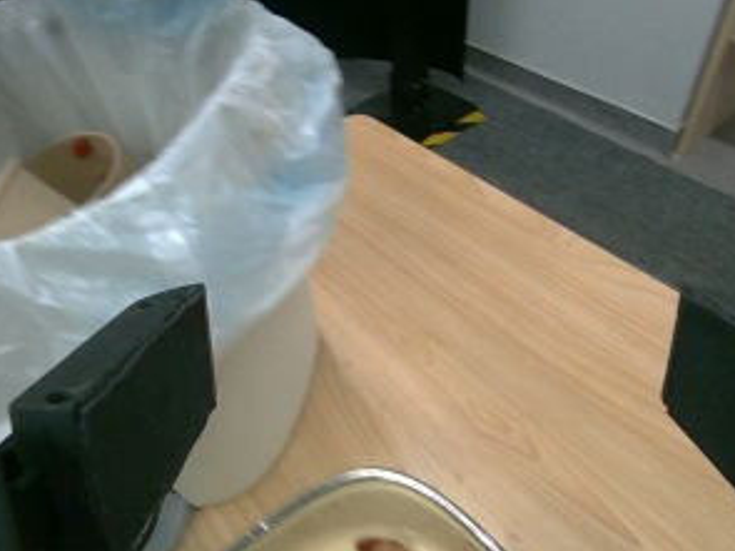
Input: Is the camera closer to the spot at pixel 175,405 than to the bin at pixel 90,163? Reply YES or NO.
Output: YES
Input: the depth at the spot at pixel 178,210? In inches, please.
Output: 7.2 inches
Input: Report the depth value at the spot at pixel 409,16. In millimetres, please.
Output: 1498 millimetres
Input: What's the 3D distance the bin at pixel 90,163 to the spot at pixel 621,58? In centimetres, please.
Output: 150.6 centimetres
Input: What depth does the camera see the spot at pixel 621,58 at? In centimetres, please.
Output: 144.9 centimetres
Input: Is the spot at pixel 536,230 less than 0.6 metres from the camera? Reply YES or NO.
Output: YES
